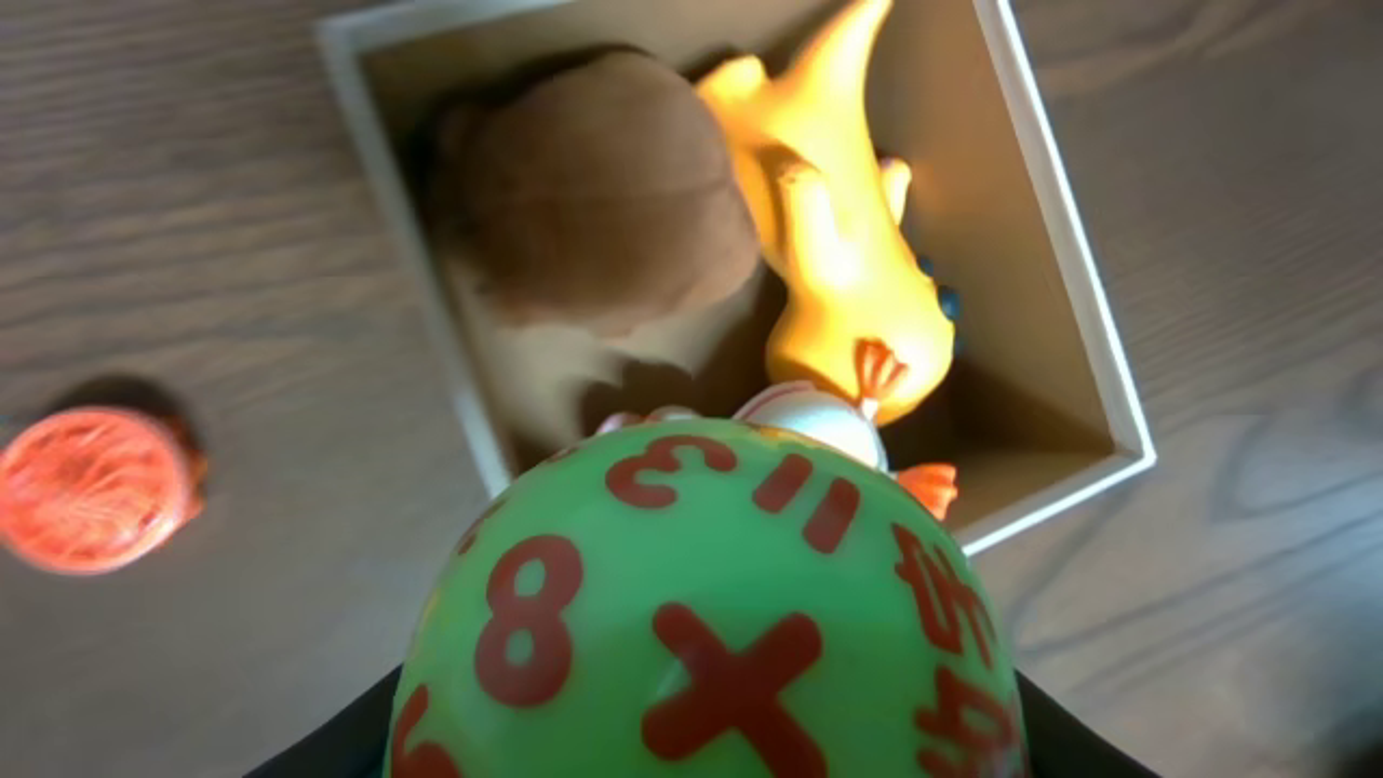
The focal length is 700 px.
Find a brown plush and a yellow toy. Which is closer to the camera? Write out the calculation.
Brown plush: pixel (588, 197), depth ≈ 20.1 cm
Yellow toy: pixel (824, 195), depth ≈ 22.4 cm
Compare the depths: 20.1 < 22.4
Closer to the camera: brown plush
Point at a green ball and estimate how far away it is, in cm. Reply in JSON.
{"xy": [707, 614], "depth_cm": 5.7}
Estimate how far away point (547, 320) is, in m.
0.22
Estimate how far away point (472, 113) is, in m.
0.21
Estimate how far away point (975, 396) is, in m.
0.27
